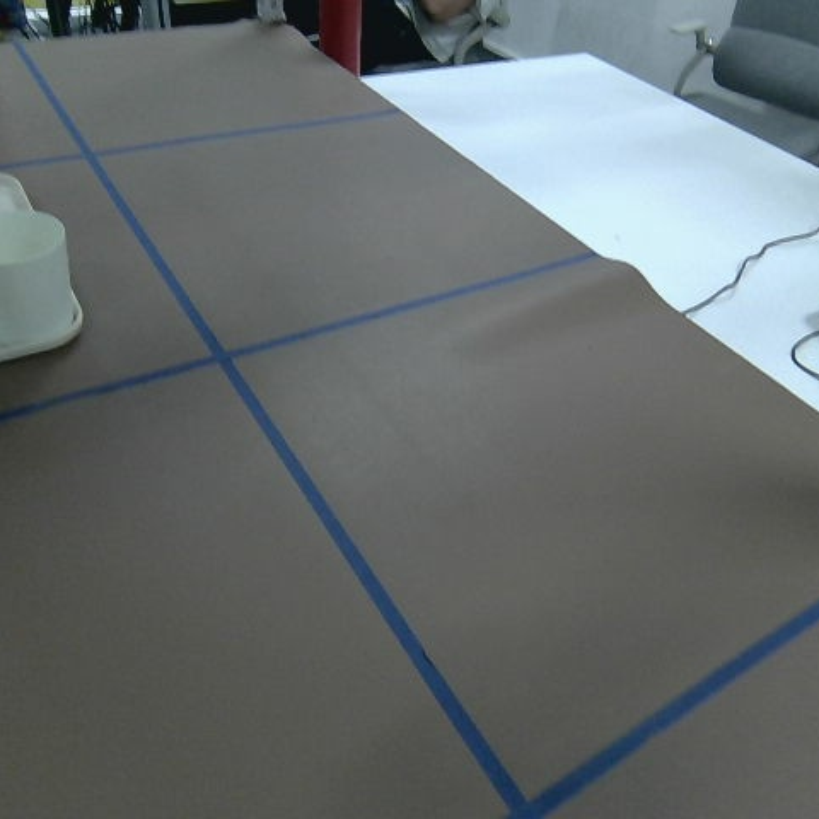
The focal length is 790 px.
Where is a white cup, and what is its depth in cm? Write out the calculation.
Location: (12, 255)
Edges: (4, 214), (23, 341)
Size in pixels = sqrt((23 - 4)^2 + (341 - 214)^2) = 128 px
Physical size: about 9.6 cm
Distance from the camera = focal length * physical size / size in pixels = 790 * 9.6 / 128 = 59.2 cm
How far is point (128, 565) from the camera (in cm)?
47.0
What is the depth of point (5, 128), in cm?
90.6
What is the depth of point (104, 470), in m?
0.525
